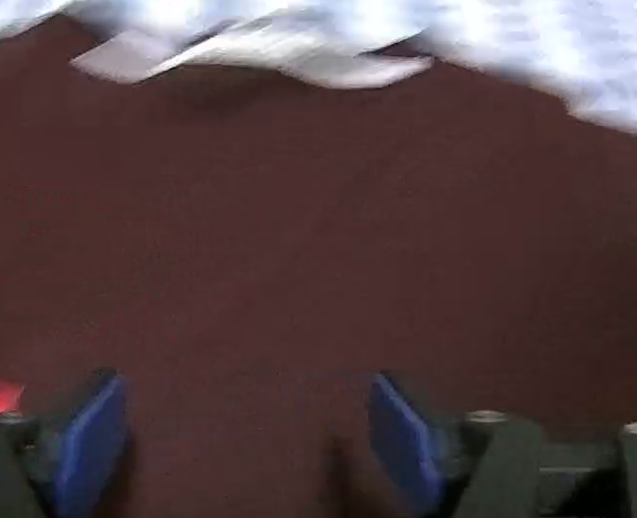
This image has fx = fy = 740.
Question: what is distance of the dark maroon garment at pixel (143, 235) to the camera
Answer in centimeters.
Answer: 27.6cm

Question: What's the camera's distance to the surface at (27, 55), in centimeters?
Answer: 33.3cm

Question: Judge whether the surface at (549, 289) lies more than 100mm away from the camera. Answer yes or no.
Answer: Yes

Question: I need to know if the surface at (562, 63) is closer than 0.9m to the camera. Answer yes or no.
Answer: Yes

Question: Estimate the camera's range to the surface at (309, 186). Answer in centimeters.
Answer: 30.7cm

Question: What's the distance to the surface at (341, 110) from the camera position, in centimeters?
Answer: 34.1cm

